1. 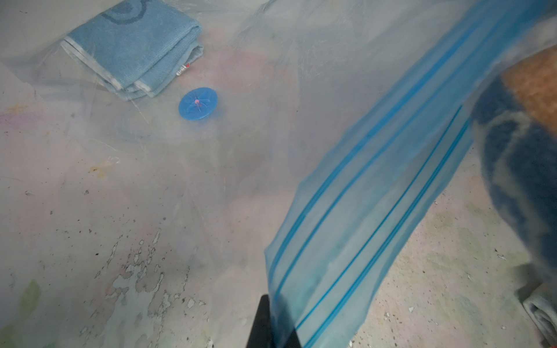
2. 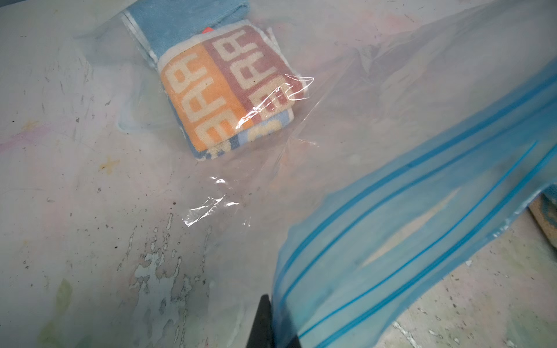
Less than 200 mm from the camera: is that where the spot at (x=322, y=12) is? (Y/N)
N
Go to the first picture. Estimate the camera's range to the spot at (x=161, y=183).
The camera depth at the spot at (x=161, y=183) is 229 mm.
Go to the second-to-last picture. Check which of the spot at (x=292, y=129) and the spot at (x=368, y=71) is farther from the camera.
Between the spot at (x=292, y=129) and the spot at (x=368, y=71), the one lying at greater depth is the spot at (x=368, y=71).
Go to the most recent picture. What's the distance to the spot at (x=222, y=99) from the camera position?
The spot at (x=222, y=99) lies at roughly 185 mm from the camera.
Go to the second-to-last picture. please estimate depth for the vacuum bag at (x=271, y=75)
The camera is separated from the vacuum bag at (x=271, y=75) by 296 mm.
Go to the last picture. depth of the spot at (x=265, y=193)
From the lens, the spot at (x=265, y=193) is about 207 mm away.
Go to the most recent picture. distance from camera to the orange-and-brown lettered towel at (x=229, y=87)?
Seen from the camera, the orange-and-brown lettered towel at (x=229, y=87) lies at a depth of 185 mm.
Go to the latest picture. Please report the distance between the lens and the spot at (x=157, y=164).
The spot at (x=157, y=164) lies at roughly 223 mm from the camera.
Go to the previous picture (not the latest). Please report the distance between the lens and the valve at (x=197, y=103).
The valve at (x=197, y=103) sits 266 mm from the camera.
